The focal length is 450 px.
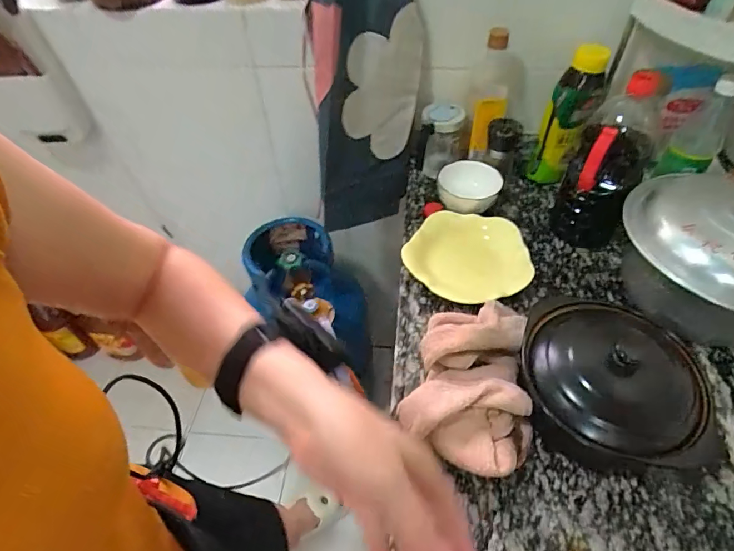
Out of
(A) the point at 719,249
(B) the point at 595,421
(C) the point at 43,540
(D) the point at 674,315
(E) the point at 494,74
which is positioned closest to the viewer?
(C) the point at 43,540

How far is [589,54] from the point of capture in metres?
0.723

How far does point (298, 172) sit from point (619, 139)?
0.625 m

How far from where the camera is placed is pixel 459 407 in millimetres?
507

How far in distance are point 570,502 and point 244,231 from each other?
0.909 m

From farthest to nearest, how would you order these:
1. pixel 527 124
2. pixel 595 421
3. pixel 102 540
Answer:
pixel 527 124, pixel 595 421, pixel 102 540

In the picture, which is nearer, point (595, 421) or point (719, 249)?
point (595, 421)

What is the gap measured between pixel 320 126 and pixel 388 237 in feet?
1.210

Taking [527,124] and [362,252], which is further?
[362,252]

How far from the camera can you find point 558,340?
0.555m

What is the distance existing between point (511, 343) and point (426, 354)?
0.341 feet

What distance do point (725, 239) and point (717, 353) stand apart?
6.79 inches

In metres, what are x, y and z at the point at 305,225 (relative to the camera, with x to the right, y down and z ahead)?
(-0.140, -0.114, 1.017)

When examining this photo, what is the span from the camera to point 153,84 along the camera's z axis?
3.035 feet

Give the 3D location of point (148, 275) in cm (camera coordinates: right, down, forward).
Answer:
(-16.4, 0.0, 33.6)

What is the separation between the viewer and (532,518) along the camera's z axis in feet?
1.609

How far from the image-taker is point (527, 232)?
808 mm

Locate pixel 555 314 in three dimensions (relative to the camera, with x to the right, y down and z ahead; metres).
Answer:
(0.248, 0.051, 0.584)

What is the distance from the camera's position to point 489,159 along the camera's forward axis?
2.820 feet

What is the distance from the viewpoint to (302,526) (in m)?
1.136

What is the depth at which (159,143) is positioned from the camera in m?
1.026

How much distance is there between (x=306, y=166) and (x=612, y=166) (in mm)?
590
